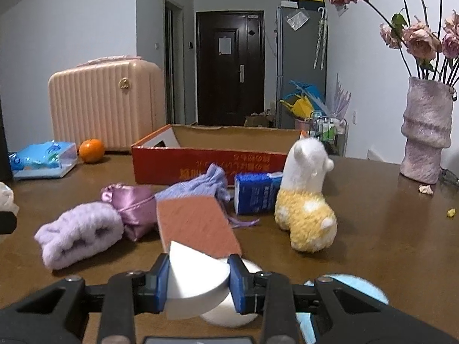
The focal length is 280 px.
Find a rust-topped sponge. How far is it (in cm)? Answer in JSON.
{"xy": [199, 224], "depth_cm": 28.9}
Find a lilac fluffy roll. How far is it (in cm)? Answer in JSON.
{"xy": [78, 239], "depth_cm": 27.7}
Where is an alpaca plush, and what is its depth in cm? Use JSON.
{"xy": [305, 205], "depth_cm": 30.1}
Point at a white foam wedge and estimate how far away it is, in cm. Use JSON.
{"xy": [195, 281], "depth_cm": 12.4}
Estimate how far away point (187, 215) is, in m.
0.301
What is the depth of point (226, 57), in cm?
445.9
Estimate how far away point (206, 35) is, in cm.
435.8
